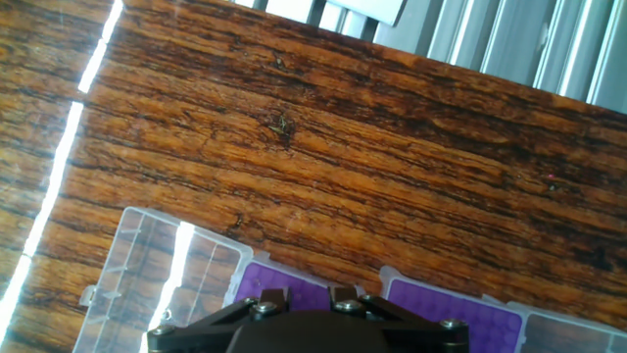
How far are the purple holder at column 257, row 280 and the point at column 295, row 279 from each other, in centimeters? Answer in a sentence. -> The estimated distance from the point at column 295, row 279 to the purple holder at column 257, row 280 is 2.3 cm.
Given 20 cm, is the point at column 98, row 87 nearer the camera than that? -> no
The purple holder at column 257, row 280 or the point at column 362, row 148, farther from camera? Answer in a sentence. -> In terms of distance to the camera, between the purple holder at column 257, row 280 and the point at column 362, row 148 the larger belongs to the point at column 362, row 148.
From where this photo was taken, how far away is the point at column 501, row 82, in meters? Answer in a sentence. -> The camera is separated from the point at column 501, row 82 by 0.314 m.
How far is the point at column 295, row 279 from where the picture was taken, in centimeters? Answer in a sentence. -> The point at column 295, row 279 lies at roughly 26.4 cm from the camera.
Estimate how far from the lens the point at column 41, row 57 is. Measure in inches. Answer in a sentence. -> The point at column 41, row 57 lies at roughly 12.5 in from the camera.
